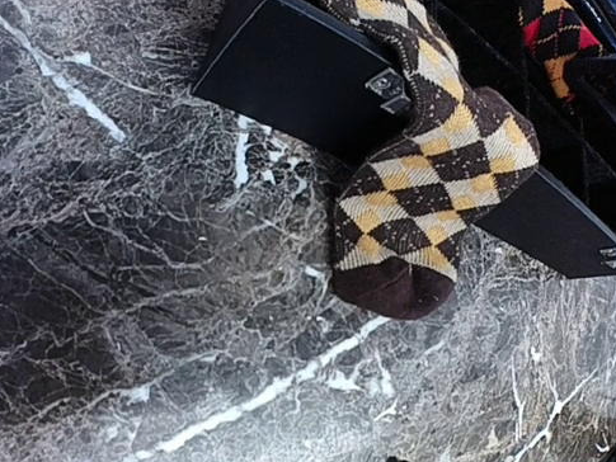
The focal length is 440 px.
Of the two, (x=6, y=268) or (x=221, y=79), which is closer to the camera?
(x=6, y=268)

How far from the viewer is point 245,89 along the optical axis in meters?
0.173

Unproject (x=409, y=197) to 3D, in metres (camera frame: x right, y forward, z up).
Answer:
(0.048, 0.203, 0.016)

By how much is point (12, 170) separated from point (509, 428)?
338 mm

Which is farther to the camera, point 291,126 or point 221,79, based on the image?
point 291,126

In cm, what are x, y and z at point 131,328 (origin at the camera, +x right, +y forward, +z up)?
(-6.8, 15.6, -3.7)

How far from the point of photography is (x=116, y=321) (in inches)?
6.03

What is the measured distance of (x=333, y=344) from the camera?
0.203m

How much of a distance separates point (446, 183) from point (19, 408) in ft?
0.659

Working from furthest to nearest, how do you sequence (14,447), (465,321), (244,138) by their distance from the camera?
(465,321), (244,138), (14,447)

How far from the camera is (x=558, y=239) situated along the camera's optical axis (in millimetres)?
263

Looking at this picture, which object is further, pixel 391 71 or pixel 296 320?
pixel 296 320

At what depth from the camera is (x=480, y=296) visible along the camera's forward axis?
0.269m

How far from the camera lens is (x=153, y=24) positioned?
177 mm

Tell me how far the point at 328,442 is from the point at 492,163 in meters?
0.150

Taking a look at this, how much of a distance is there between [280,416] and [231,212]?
0.093m

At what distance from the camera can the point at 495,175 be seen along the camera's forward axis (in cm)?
18.5

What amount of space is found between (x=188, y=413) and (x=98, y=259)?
2.80 inches

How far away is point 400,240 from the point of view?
8.85 inches

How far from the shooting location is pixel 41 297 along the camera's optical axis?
139mm

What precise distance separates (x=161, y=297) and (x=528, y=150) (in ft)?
0.553

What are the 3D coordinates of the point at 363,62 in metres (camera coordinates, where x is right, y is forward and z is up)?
(0.019, 0.143, 0.059)

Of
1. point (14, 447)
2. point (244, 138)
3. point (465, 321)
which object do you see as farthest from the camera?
point (465, 321)
